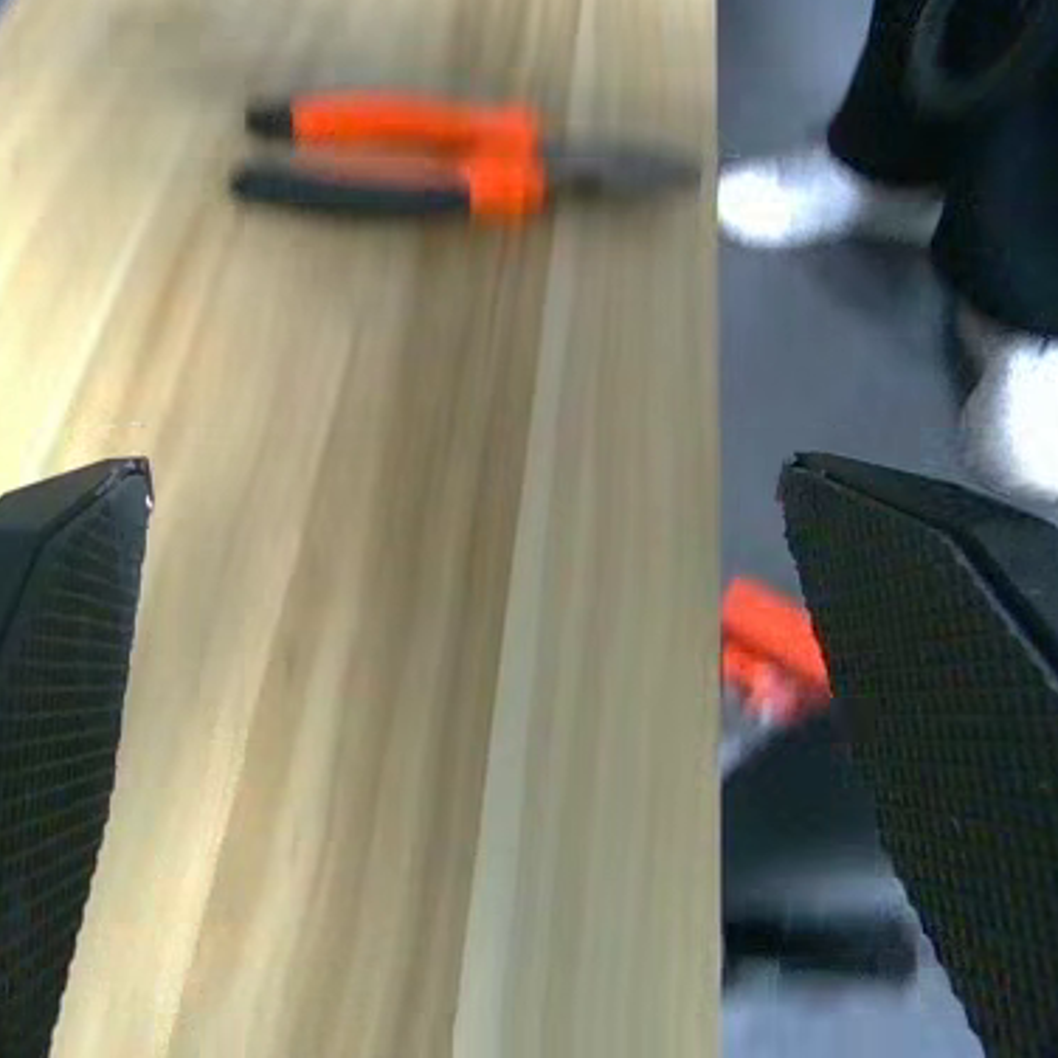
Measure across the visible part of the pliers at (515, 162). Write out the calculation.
True size ~ 13.9 cm
Edge pixels: (293, 149), (697, 173)
Apparent size = sqrt((697 - 293)**2 + (173 - 149)**2) = 405 px
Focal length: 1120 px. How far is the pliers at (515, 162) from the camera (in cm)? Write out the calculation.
Distance = focal length * true size / apparent size = 1120 * 13.9 / 405 = 38.4 cm
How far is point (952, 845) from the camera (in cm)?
7.5
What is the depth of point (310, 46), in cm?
42.5
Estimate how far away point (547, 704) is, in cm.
26.4
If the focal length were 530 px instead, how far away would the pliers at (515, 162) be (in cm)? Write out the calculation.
Distance = focal length * true size / apparent size = 530 * 13.9 / 405 = 18.2 cm
